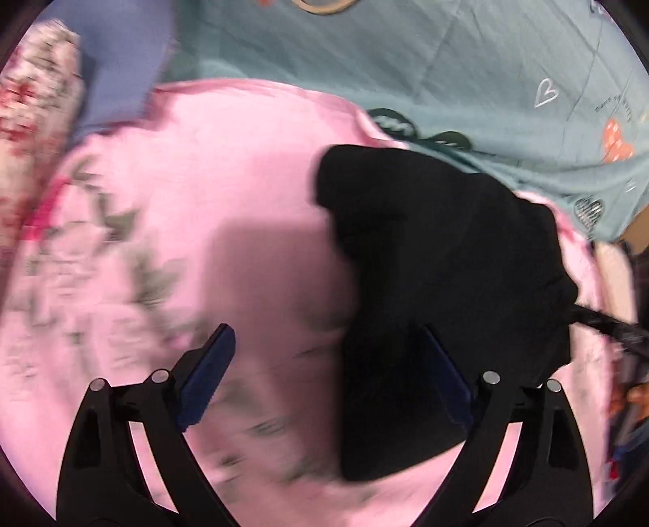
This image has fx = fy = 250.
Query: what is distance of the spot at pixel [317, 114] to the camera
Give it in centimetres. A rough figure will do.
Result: Estimated at 20 centimetres.
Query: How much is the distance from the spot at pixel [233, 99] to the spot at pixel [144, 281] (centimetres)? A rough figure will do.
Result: Around 18 centimetres, point to point.
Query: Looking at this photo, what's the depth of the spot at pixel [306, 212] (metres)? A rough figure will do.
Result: I'd estimate 0.17 metres.
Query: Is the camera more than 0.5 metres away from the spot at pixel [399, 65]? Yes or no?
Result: no
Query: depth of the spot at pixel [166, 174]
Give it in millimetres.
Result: It's roughly 153 millimetres from the lens.
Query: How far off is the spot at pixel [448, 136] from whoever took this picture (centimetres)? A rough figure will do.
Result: About 23 centimetres from the camera.
